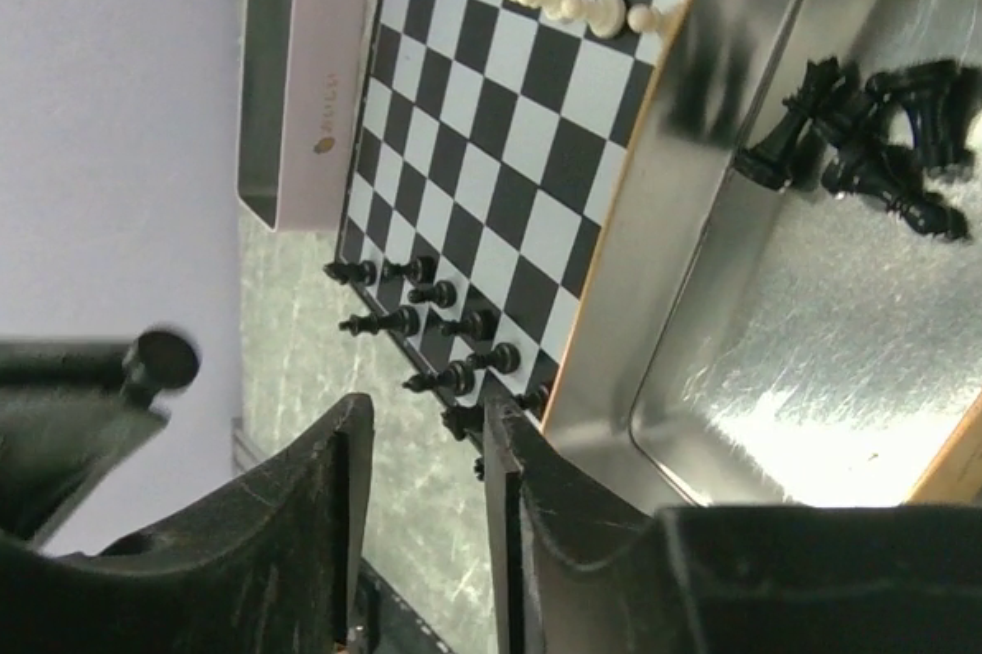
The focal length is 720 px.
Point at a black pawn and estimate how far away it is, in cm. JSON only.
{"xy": [765, 158], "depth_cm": 22.3}
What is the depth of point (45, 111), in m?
0.70
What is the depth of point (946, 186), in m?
0.19
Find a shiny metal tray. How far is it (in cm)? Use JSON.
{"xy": [780, 386], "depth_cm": 23.9}
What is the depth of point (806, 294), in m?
0.23
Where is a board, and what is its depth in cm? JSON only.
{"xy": [503, 94], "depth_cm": 33.6}
